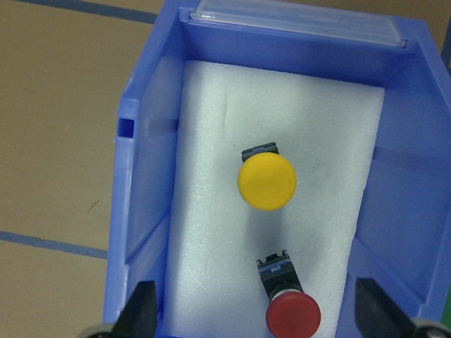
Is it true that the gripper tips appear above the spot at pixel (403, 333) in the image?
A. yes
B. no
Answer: A
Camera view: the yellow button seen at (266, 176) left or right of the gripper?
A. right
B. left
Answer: A
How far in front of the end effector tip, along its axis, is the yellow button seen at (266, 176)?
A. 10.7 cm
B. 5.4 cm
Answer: B
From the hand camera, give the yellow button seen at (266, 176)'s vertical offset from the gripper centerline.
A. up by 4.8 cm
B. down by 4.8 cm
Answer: A
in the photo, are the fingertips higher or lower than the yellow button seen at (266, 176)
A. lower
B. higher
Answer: A
